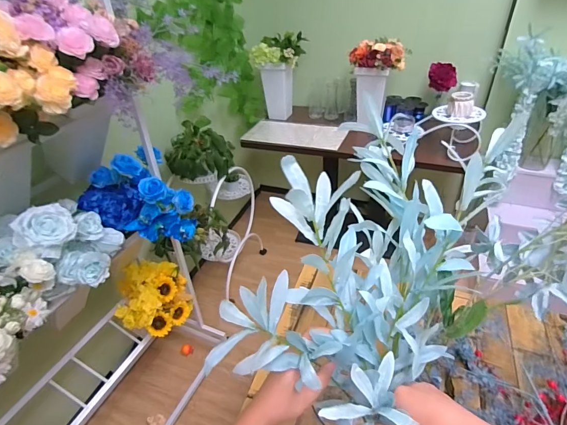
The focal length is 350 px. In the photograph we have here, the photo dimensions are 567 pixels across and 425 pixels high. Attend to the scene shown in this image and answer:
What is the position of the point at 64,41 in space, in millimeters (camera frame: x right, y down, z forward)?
(-444, -347, 714)

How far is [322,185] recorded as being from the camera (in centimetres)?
36.8

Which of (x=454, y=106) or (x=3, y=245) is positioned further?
(x=454, y=106)

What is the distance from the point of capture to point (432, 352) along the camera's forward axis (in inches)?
16.75

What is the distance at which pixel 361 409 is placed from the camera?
375mm

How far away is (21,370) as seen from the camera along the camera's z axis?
1.05 m

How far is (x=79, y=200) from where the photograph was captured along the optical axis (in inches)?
40.02

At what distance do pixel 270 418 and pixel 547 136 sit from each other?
1.87 m

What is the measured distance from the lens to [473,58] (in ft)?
5.70

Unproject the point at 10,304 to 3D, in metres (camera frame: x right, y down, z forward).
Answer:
(-0.584, 0.197, 0.751)

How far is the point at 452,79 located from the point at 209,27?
119.6 cm

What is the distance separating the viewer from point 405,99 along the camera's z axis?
76.54 inches

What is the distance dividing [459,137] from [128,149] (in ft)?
4.41

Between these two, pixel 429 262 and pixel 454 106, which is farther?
pixel 454 106

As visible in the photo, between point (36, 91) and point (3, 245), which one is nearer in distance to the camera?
point (36, 91)

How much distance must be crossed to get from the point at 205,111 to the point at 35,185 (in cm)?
101.3

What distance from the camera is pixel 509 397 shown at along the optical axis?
2.574ft

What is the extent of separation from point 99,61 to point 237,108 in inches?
48.75

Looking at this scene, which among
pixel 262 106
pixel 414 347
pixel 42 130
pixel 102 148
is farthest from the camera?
pixel 262 106

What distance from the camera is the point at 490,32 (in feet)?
5.42

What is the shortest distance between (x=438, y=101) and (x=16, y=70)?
179.5 centimetres

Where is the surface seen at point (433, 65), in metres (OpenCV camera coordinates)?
(0.727, -0.711, 1.716)

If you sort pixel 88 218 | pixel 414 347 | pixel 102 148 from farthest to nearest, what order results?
pixel 102 148, pixel 88 218, pixel 414 347
